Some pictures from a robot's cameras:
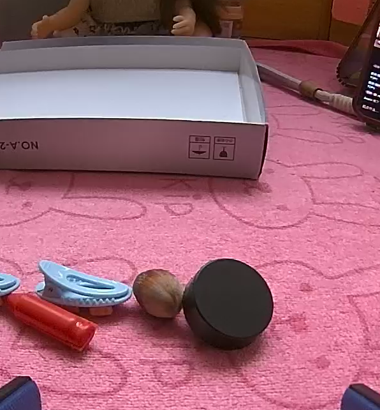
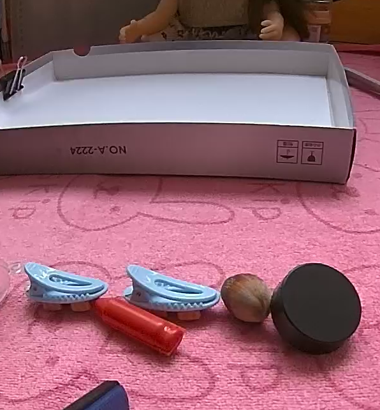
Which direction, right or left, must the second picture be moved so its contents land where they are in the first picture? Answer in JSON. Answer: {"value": "left"}
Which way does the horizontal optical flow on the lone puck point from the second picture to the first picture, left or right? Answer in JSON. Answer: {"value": "left"}
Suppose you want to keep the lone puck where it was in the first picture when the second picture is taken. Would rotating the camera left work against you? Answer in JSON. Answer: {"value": "yes"}
